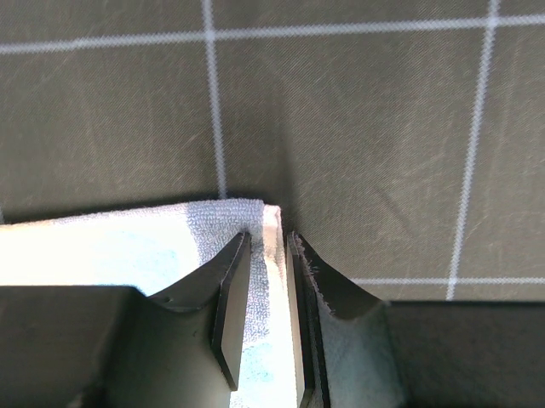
What is the distance between the camera and the towel at (145, 248)?
about 15.8 centimetres
Is the closest approach of the TCP's axis to the towel at (145, 248) within 2.7 centimetres?
no
